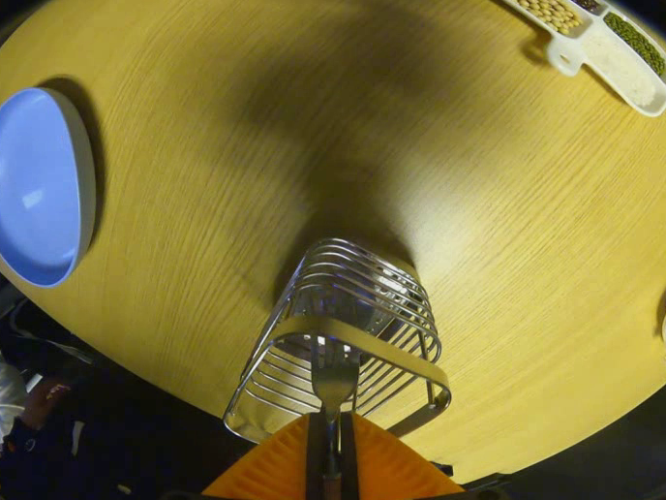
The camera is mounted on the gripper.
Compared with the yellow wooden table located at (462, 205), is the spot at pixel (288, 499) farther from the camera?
nope

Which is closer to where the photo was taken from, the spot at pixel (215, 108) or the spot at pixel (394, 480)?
the spot at pixel (394, 480)

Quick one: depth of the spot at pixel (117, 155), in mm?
180mm

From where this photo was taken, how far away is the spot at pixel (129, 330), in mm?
254mm

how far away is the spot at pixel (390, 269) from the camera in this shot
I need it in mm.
166mm

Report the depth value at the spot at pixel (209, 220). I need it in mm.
195mm

